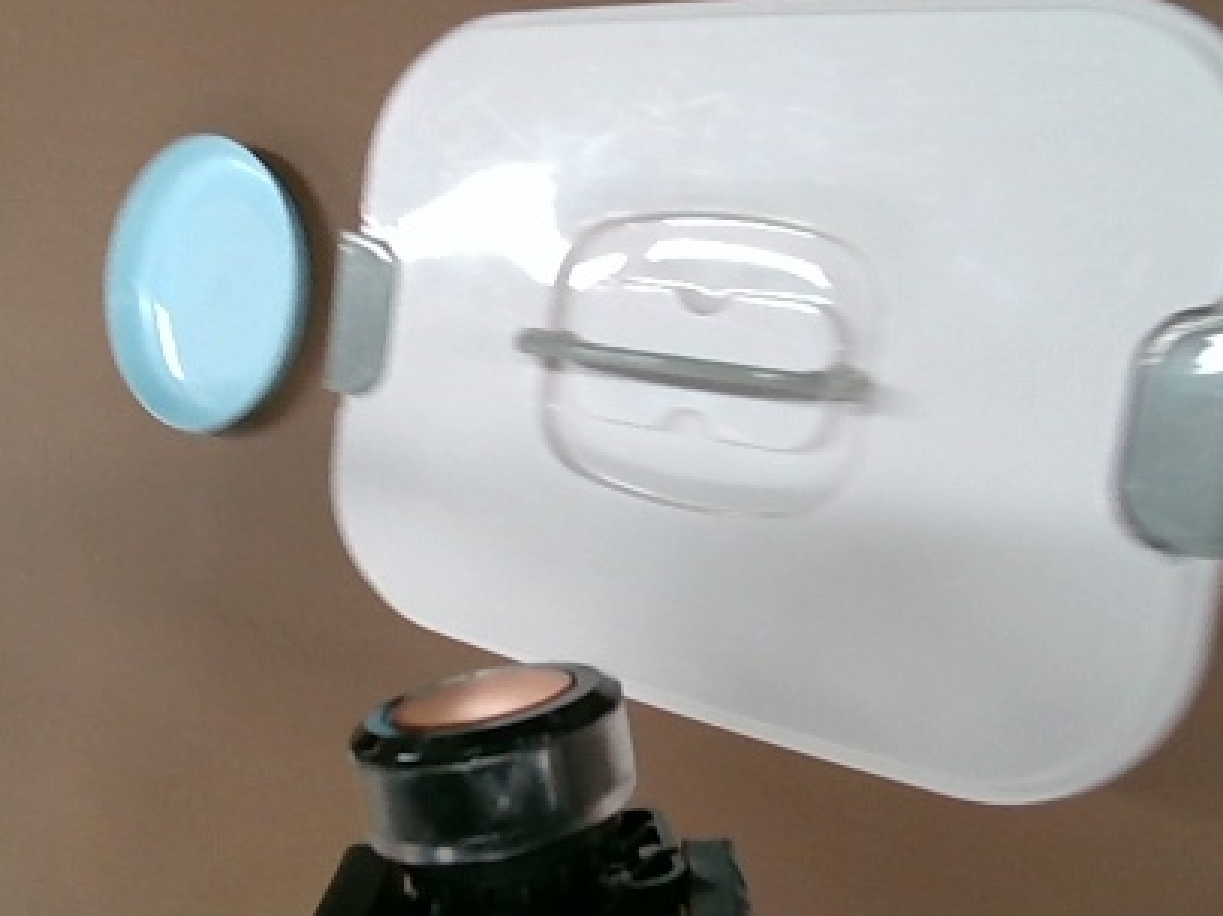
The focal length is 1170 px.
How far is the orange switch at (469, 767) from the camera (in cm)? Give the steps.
Real span ≈ 3.3 cm
Endpoints: (362, 788), (631, 738)
Apparent span = √((631 − 362)² + (788 − 738)²) = 274 px
Depth = focal length × real span ÷ apparent span = 1170 × 3.3 ÷ 274 = 14.1 cm
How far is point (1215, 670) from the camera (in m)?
0.447
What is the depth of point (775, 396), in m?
0.376
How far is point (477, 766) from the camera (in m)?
0.133
